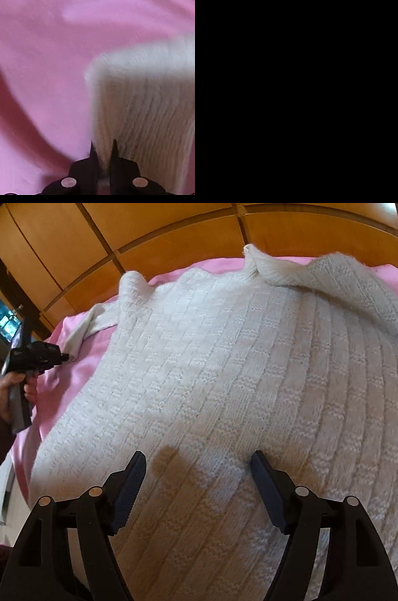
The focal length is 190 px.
* **range to the surface at [81, 90]:** 14.5 centimeters
* **the surface at [85, 60]/the surface at [140, 104] closer to camera:** The surface at [140, 104]
* **camera proximity the surface at [155, 22] vs the surface at [73, 124]:** The surface at [73, 124]
* **camera distance the surface at [44, 32] minus the surface at [183, 121]:** 4.2 centimeters
* **range the surface at [73, 124] to the surface at [44, 32]:** 10.1 centimeters
* **spatial distance the surface at [183, 121] to the surface at [85, 60]:** 9.5 centimeters
